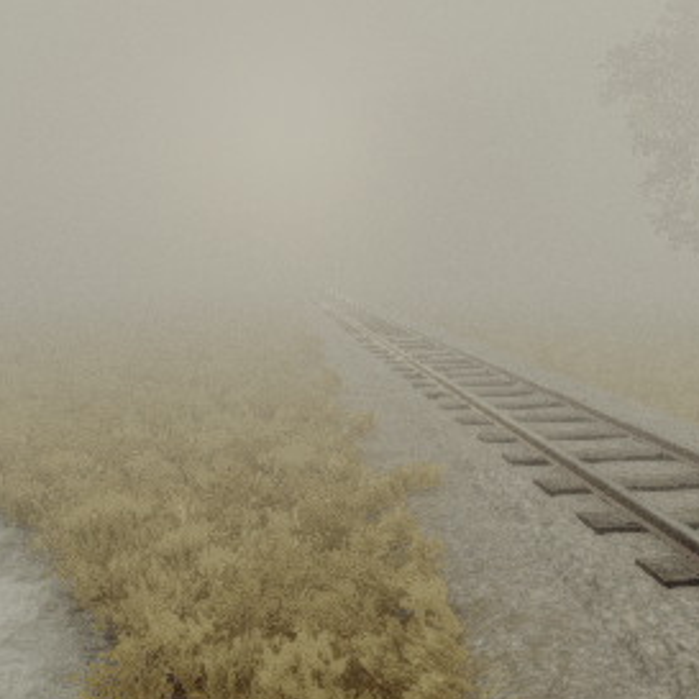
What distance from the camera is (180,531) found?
7.72 metres

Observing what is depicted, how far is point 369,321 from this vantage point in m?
32.6

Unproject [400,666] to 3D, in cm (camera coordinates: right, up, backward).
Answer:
(35, -216, -540)

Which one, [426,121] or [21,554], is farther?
[426,121]

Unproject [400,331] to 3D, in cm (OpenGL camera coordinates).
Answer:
(176, 50, -2784)

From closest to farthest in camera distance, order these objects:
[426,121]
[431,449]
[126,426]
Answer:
1. [431,449]
2. [126,426]
3. [426,121]

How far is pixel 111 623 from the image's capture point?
704cm

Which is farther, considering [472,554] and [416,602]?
[472,554]

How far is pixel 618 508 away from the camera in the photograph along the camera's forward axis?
7.60 meters

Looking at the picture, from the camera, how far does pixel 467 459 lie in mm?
10154

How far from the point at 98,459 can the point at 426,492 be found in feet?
15.8

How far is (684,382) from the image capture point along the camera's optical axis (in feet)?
58.4

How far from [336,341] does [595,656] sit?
69.5 feet

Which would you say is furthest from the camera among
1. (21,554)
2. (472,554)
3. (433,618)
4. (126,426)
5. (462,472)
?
(126,426)

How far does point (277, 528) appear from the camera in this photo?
8281 mm

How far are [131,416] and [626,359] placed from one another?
13.0 meters

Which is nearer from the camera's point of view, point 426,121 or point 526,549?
point 526,549

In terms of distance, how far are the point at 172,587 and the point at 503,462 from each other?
172 inches

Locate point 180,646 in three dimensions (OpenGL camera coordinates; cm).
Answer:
(-112, -199, -534)

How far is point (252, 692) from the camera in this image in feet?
18.2

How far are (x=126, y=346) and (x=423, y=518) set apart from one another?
64.3ft
